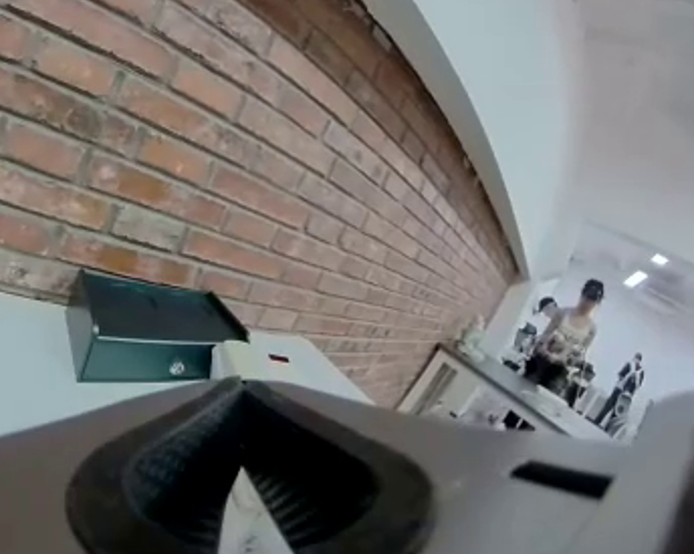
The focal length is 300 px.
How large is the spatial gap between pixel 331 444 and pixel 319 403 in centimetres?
2.3

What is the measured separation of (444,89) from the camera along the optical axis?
2.085 feet

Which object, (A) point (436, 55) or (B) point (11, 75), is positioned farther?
(A) point (436, 55)

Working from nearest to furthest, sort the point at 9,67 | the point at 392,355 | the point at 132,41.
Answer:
the point at 9,67 → the point at 132,41 → the point at 392,355

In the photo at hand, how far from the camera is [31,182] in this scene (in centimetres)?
23.1

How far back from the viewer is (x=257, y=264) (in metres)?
0.577

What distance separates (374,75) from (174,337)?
0.625 m

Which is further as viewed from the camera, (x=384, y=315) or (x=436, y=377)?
(x=436, y=377)

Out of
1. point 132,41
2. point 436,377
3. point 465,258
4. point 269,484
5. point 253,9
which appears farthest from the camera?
point 436,377

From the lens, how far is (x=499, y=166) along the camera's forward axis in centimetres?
92.4

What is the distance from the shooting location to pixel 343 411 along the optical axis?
93 mm

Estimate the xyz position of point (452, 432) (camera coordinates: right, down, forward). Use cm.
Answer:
(3.0, 4.2, 8.3)

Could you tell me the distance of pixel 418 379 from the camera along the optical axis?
1.826 m

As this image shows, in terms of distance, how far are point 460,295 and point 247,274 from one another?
1.353 m

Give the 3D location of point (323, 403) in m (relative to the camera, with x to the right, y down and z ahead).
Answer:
(-0.006, 0.041, 0.098)

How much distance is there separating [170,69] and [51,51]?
0.531ft

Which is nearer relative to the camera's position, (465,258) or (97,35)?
(97,35)

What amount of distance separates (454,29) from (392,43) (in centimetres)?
14.0

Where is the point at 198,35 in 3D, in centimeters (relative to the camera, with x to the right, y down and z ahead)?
(-18.4, -33.9, 30.6)

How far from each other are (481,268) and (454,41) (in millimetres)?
1399

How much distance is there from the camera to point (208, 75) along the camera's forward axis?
1.131 ft

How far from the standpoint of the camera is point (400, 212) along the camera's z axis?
0.870 meters

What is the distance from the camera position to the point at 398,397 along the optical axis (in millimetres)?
1756
